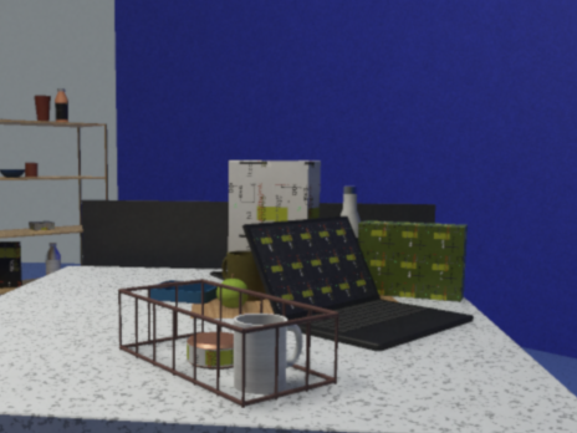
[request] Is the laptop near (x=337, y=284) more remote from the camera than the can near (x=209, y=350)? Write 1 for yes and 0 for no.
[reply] 1
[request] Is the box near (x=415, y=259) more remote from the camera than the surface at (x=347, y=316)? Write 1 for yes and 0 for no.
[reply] 1
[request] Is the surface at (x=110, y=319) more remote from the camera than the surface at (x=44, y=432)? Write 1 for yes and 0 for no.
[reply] 1
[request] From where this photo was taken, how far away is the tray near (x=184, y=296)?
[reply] approximately 1.39 m
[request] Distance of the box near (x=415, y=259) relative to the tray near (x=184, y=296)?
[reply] approximately 0.50 m
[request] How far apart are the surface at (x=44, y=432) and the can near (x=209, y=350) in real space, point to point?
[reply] approximately 0.26 m
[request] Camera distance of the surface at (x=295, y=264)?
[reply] approximately 1.29 m
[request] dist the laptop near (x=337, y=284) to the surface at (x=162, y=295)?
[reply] approximately 0.36 m
